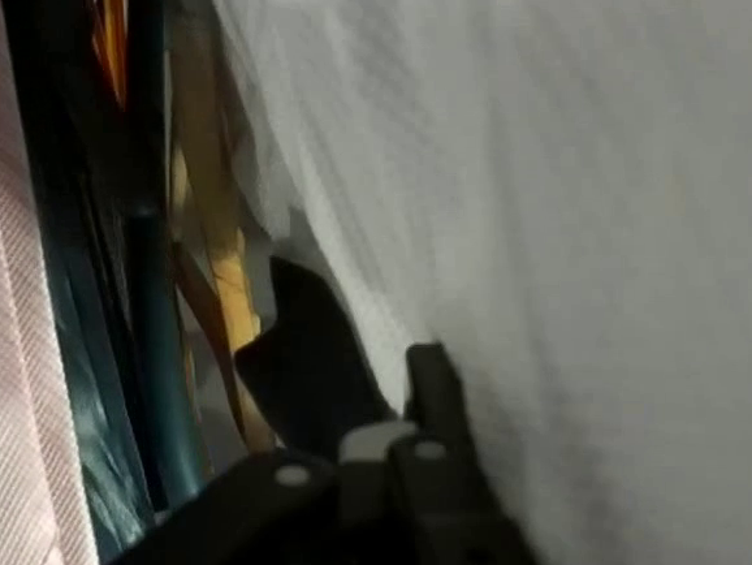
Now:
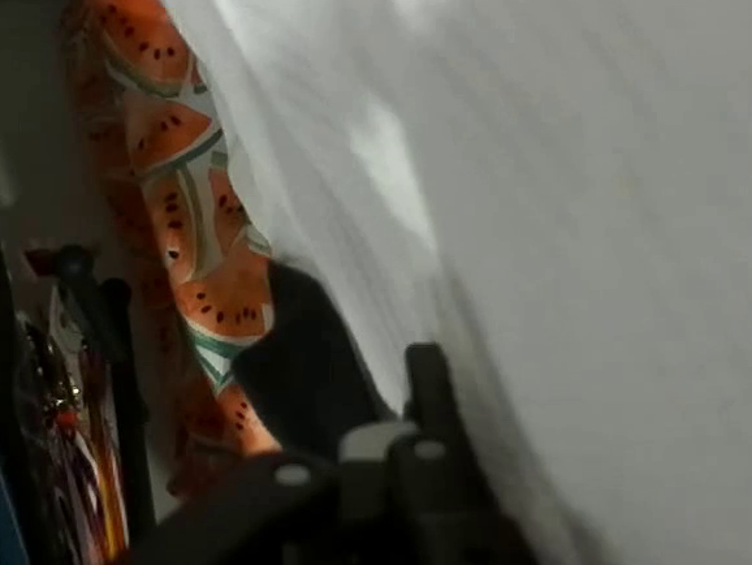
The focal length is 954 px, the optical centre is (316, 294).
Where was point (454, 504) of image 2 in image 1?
on the gripper
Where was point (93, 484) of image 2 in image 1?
out of view
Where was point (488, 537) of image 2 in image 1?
on the gripper
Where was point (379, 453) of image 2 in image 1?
on the gripper
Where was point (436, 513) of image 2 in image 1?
on the gripper
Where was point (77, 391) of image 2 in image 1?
out of view
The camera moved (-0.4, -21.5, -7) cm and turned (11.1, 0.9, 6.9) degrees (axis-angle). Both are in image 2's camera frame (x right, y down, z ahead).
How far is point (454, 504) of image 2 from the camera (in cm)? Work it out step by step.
Same point in image 1: it moves with the camera, so can't triangulate
Depth by eye ≈ 11.2 cm
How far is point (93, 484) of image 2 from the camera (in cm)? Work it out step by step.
Same point in image 1: out of view, so can't triangulate
Depth by eye ≈ 74.7 cm
